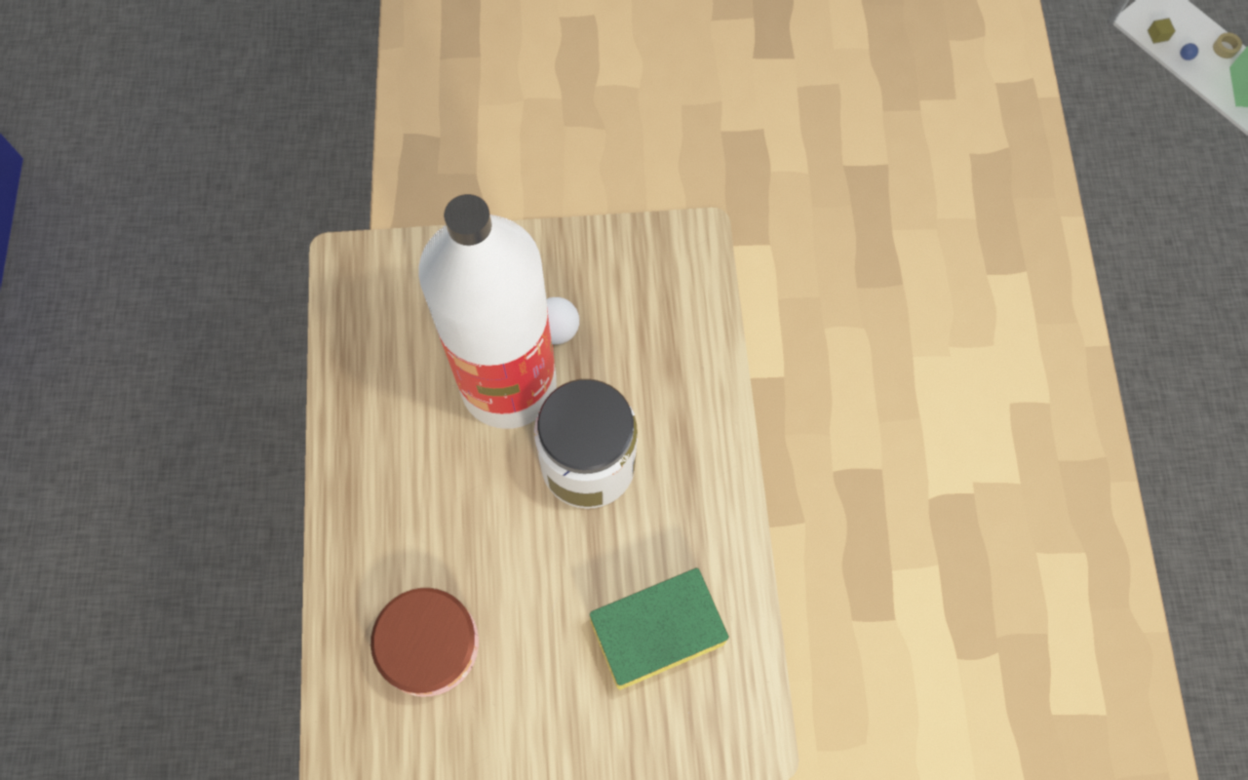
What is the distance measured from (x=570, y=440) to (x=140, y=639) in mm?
1234

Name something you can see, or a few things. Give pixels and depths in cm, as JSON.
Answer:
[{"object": "jar", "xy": [586, 443], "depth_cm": 88.1}, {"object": "bottle", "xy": [490, 312], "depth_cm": 78.2}]

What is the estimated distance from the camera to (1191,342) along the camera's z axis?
2.00m

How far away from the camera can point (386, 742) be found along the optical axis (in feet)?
2.99

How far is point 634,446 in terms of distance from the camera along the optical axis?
901mm

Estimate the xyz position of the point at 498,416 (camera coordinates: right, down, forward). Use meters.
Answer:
(-0.109, 0.023, 0.975)

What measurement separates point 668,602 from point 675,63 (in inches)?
21.94

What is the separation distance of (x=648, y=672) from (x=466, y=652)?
14.8cm

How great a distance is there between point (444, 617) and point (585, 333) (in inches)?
11.46

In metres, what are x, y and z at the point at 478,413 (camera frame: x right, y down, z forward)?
(-0.129, 0.021, 0.988)

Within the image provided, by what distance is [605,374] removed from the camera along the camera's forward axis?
1.02m

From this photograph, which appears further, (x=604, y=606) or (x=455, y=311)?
(x=604, y=606)

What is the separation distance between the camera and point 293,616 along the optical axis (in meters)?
1.82

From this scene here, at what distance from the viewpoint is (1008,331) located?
41.15 inches

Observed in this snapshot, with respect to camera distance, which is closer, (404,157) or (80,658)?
(404,157)

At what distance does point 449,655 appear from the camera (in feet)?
2.96

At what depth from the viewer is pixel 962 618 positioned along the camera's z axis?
3.123 feet

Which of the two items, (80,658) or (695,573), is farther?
(80,658)
